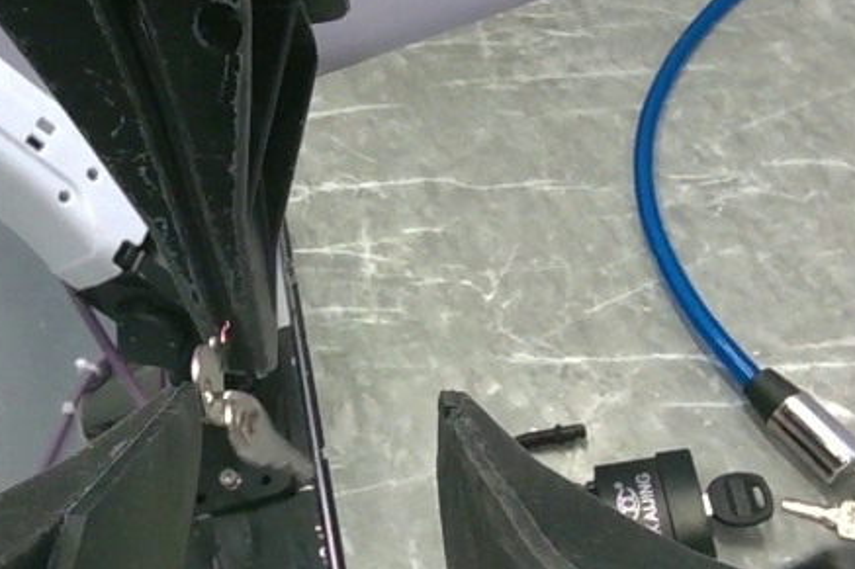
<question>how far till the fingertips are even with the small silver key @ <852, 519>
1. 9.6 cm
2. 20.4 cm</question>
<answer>1</answer>
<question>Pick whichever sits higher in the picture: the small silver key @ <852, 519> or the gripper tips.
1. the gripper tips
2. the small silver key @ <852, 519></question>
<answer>1</answer>
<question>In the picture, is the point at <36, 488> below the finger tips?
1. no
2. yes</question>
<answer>2</answer>
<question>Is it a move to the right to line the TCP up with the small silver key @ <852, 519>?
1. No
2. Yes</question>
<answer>2</answer>
